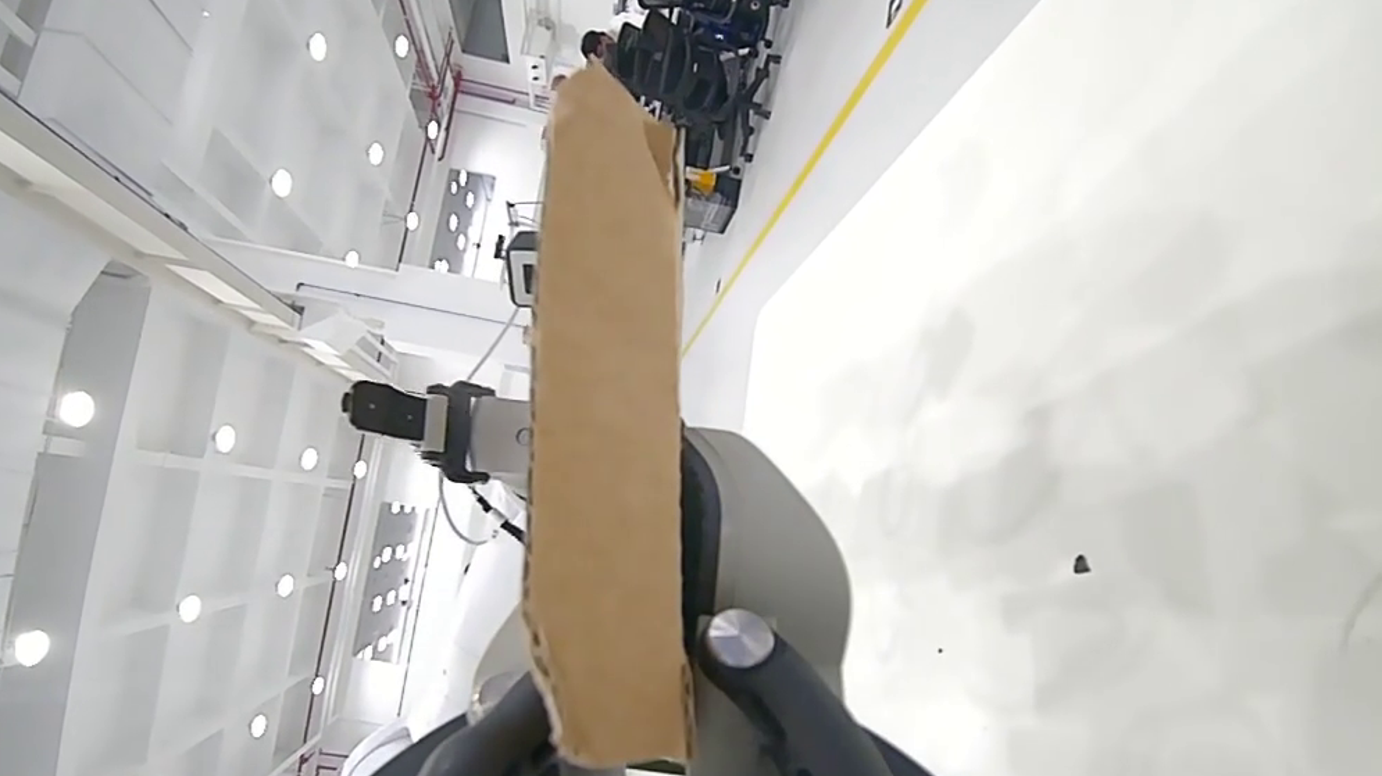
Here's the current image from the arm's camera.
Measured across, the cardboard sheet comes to 0.02 m.
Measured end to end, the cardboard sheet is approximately 0.09 m.
